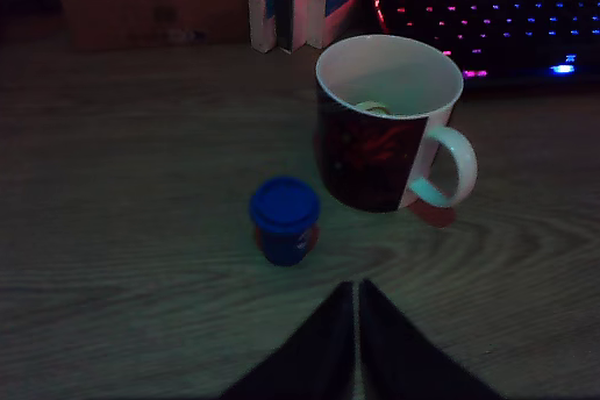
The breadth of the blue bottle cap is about 3.5 cm.
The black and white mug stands 7.8 cm high.
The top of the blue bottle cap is 4.2 cm above the table.
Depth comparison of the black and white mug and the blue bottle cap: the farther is the black and white mug.
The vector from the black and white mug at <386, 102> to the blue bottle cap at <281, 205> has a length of 11.6 cm.
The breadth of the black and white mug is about 7.1 cm.
